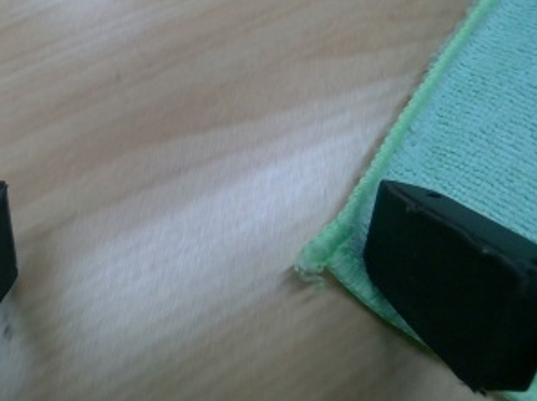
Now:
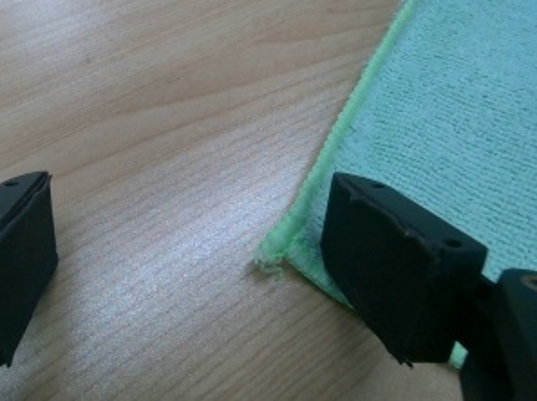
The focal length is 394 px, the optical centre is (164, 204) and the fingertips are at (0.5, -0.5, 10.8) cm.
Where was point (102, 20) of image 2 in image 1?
[134, 30]
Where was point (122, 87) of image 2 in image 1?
[154, 110]
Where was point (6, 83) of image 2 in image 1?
[31, 104]
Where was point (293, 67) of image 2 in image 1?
[346, 87]
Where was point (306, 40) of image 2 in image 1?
[361, 55]
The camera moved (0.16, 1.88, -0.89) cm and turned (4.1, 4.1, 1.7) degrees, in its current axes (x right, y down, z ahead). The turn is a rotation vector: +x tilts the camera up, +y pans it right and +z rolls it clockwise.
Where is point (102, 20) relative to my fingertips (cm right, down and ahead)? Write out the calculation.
Match in image 1: (134, 30)
Lens distortion: small
Without the rotation = (134, 30) rotated by (-4.1, -4.1, -1.7) degrees = (102, 63)
Parallax in y = 63 - 20 = 43 px
Pixels from centre = 63 - 204 = -141 px
Depth = (focal length * move down - pixels from centre * move ahead) / parallax = (394 * 1.88 - (-141) * (-0.89)) / 43 = (740.72 - 125.49) / 43 = 615.23 / 43 = 14.3 cm
Right of the camera = (x - centre x) * depth / focal length = (102 - 164) * 14.3 / 394 = -2.3 cm
Down from the camera = (y - centre y) * depth / focal length = (20 - 204) * 14.3 / 394 = -6.7 cm
From the fingertips = (right, down, depth) - fingertips = (-2.3, -6.7, 14.3) - (0.5, -0.5, 10.8) = (-2.8, -6.2, 3.5) cm
Would closing now pinch that exact spot? no
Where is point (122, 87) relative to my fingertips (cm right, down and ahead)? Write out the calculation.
Match in image 1: (154, 110)
Lens distortion: small
Without the rotation = (154, 110) rotated by (-4.1, -4.1, -1.7) degrees = (124, 140)
Parallax in y = 140 - 87 = 53 px
Pixels from centre = 140 - 204 = -64 px
Depth = (focal length * move down - pixels from centre * move ahead) / parallax = (394 * 1.88 - (-64) * (-0.89)) / 53 = (740.72 - 56.96) / 53 = 683.76 / 53 = 12.9 cm
Right of the camera = (x - centre x) * depth / focal length = (122 - 164) * 12.9 / 394 = -1.4 cm
Down from the camera = (y - centre y) * depth / focal length = (87 - 204) * 12.9 / 394 = -3.8 cm
From the fingertips = (right, down, depth) - fingertips = (-1.4, -3.8, 12.9) - (0.5, -0.5, 10.8) = (-1.9, -3.3, 2.1) cm
Would closing now pinch that exact spot? no
